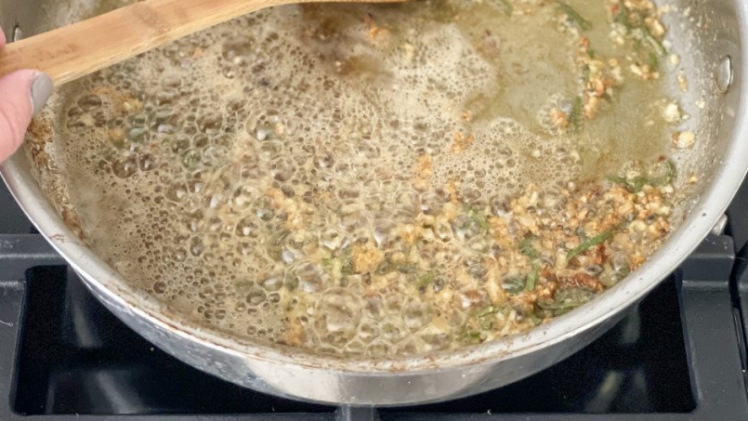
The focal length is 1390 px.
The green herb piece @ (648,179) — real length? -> Best guess, 2.5cm.
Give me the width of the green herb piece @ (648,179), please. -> That'd be about 0.5cm.
